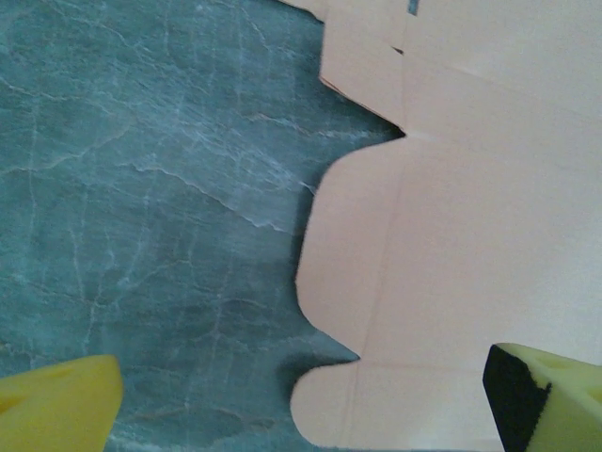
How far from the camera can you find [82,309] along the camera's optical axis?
135mm

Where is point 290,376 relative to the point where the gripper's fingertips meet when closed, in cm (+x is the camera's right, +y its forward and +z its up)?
(-0.4, 6.4, -2.9)

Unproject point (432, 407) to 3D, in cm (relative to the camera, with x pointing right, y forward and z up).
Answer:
(6.6, 17.7, -8.7)

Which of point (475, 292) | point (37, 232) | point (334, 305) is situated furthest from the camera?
point (475, 292)

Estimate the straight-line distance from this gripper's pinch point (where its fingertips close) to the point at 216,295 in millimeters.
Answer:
64

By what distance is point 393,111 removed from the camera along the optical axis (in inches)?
6.59

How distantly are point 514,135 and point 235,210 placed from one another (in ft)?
0.479

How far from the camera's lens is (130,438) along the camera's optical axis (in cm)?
14.1

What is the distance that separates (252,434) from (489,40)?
21.3 centimetres

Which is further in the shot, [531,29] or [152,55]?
[531,29]

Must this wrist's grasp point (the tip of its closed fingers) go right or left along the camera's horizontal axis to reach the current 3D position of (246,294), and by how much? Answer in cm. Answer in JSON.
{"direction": "left", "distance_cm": 2.1}

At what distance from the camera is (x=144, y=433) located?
0.142m

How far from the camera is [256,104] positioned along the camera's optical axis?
0.494ft

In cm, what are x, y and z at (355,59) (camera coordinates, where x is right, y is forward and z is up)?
(2.6, 16.1, 7.3)

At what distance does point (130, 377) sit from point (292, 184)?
98mm

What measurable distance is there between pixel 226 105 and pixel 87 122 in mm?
51

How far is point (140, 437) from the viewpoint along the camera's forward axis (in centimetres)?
14.2

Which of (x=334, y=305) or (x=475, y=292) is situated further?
(x=475, y=292)

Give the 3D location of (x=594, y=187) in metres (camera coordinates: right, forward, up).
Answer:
(0.165, 0.202, 0.021)

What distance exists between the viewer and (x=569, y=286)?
19.9cm

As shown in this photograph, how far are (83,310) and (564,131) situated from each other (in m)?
0.244

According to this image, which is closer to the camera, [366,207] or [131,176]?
[131,176]

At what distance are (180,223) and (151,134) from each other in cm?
3.6

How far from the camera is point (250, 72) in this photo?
150 mm

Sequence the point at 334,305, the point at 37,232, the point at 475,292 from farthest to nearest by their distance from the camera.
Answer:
1. the point at 475,292
2. the point at 334,305
3. the point at 37,232

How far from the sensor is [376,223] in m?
0.167

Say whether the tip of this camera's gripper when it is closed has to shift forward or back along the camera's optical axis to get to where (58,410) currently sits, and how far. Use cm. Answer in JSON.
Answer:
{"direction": "back", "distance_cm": 2.1}
